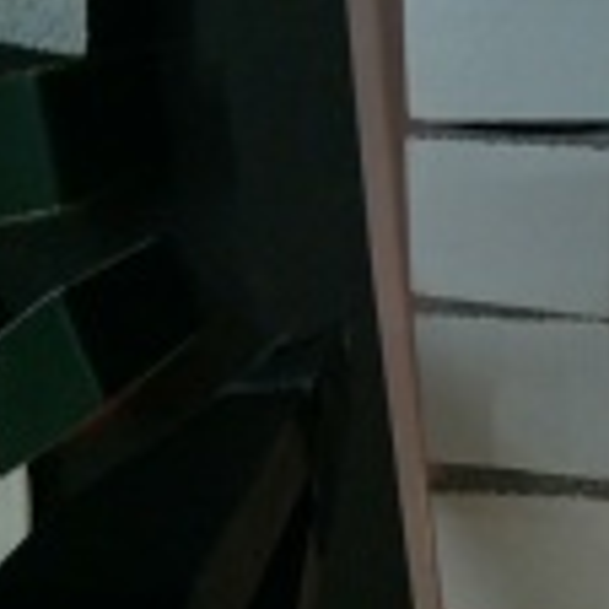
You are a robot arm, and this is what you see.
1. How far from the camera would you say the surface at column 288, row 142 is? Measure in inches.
Around 8.3in.
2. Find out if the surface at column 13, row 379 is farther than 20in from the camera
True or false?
False.
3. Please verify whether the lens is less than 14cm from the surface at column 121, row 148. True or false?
False.
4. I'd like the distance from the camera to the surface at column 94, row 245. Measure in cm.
Around 24.5cm.
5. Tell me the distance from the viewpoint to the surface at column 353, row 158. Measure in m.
Around 0.202m.
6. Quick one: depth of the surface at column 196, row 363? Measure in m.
Around 0.238m.
